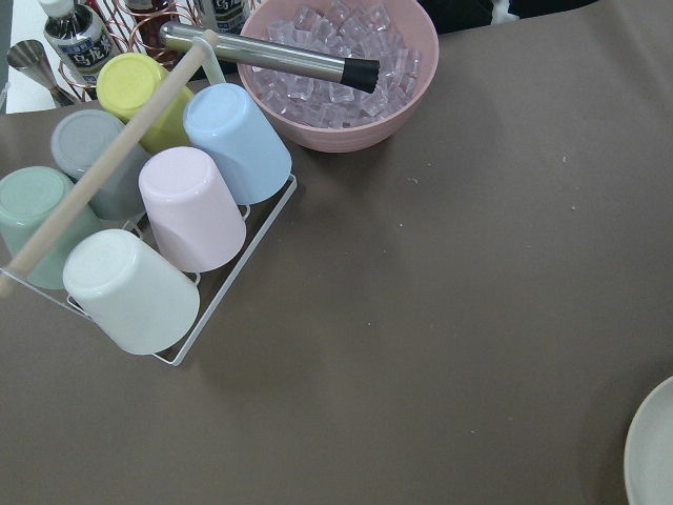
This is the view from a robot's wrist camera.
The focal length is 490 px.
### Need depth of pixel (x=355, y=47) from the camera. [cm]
Approximately 53.4 centimeters.

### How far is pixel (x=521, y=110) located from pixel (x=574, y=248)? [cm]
Approximately 17.3 centimeters.

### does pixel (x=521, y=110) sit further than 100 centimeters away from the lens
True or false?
False.

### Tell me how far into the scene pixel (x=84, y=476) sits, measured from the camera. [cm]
Approximately 43.6 centimeters.

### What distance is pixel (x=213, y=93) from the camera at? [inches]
Approximately 15.1 inches.

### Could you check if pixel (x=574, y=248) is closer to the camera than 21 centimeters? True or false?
False.

